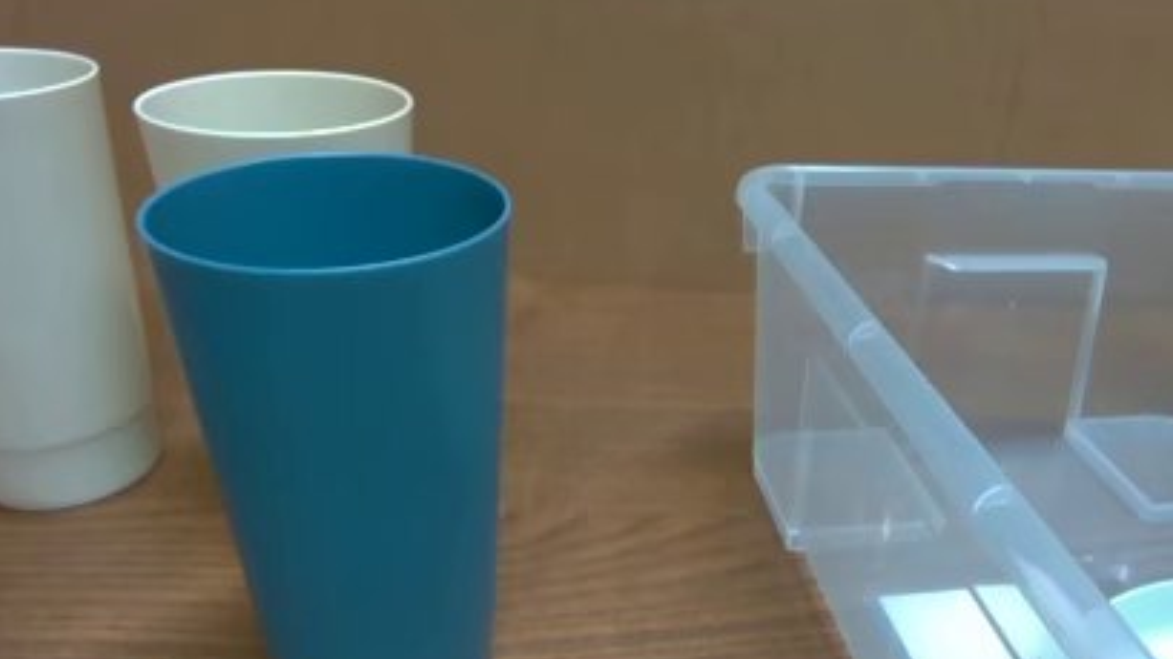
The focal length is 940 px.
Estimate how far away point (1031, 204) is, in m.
0.411
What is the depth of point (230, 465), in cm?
23.5
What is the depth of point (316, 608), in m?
0.256
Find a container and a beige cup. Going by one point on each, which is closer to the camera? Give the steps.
Container: at (1102, 365), depth: about 45.8 cm
Beige cup: at (205, 138), depth: about 28.2 cm
Comparison: 28.2 < 45.8
Closer to the camera: beige cup
